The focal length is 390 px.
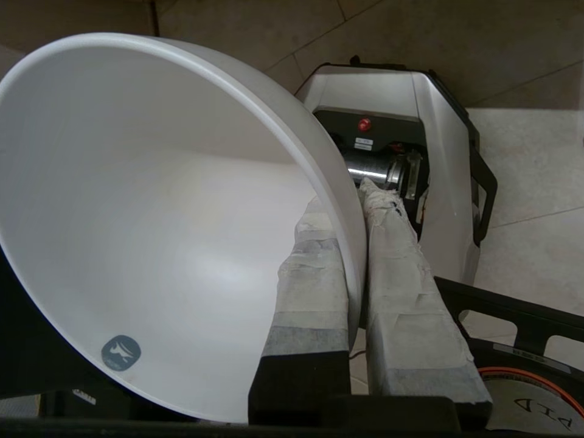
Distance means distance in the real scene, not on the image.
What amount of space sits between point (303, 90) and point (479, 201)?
0.485m

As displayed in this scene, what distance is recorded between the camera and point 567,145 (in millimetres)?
890

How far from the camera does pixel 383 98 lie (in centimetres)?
83.6

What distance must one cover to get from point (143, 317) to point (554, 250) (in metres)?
1.133

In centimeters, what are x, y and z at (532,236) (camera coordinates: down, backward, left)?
(4.8, -100.3, -64.7)

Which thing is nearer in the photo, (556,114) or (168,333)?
(168,333)

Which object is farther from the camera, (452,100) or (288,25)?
(288,25)

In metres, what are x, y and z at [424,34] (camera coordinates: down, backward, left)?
(-0.467, -0.967, -0.338)

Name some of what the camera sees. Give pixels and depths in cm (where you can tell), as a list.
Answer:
- tiled floor [567,243]: 96.5 cm
- small grey sticker [121,351]

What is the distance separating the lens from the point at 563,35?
0.821 metres

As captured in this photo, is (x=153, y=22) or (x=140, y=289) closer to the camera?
(x=140, y=289)

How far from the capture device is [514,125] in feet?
3.060

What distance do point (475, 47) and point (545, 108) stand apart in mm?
224

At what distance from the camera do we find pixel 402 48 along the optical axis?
100.6 centimetres

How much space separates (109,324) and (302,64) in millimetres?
1142

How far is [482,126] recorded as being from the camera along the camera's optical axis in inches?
38.24

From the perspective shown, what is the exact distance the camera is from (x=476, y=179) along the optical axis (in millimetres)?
828

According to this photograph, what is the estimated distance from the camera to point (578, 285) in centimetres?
98.8
